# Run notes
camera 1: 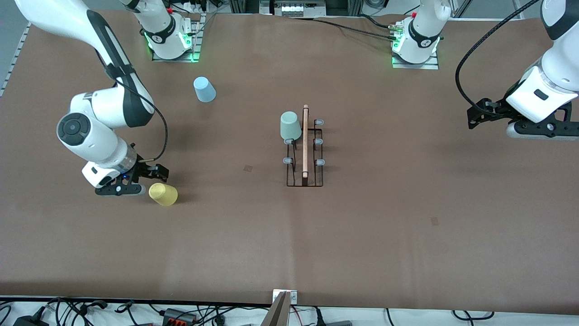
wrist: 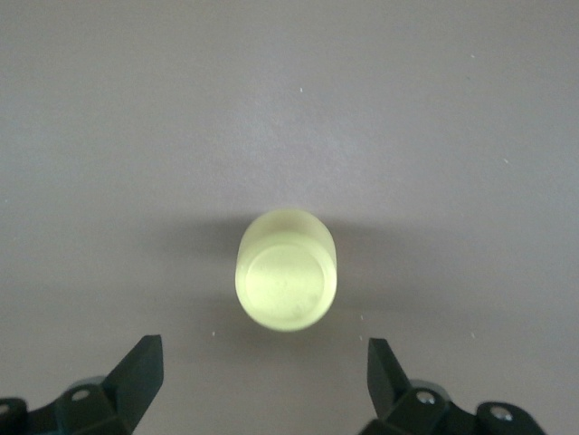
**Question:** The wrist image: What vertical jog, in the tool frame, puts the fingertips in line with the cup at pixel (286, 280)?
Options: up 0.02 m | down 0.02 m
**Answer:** up 0.02 m

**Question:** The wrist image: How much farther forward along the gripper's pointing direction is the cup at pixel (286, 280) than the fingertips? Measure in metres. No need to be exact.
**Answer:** 0.03 m.

